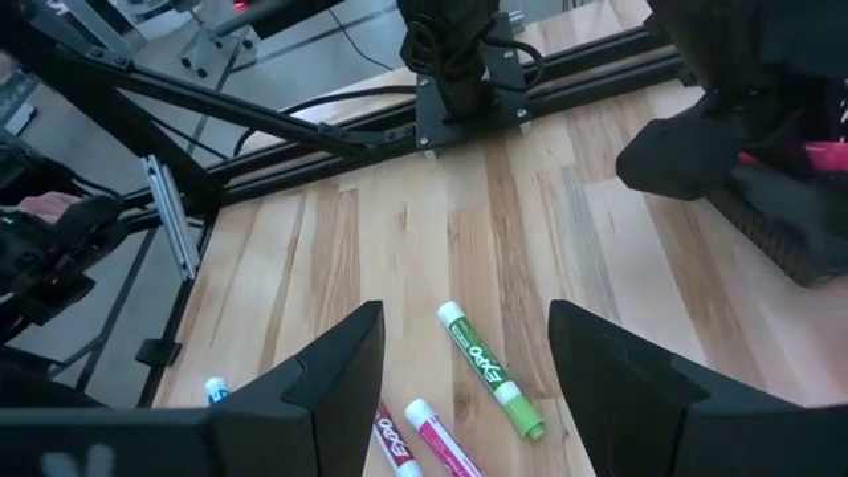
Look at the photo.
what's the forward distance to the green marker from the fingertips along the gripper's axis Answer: 0.161 m
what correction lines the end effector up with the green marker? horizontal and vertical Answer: right: 0.036 m and down: 0.144 m
